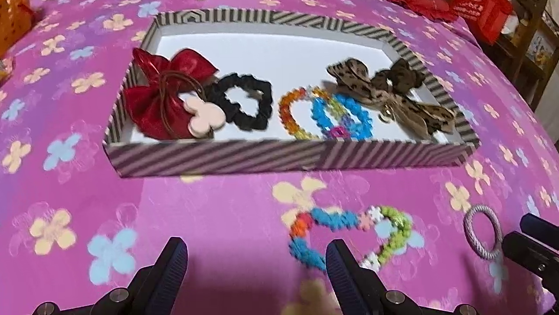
The direction the red bow must move sideways to be horizontally centred in the image is right.
For the black scrunchie to get to the red bow, it must be dragged across the image to the left.
Left/right direction to push the black scrunchie to the striped tray located at (132, 157): left.
In this shot, the vertical image direction of the striped tray located at (132, 157) with respect to the black scrunchie is down.
For the striped tray located at (132, 157) versus the red bow in the camera frame, the vertical direction is down.
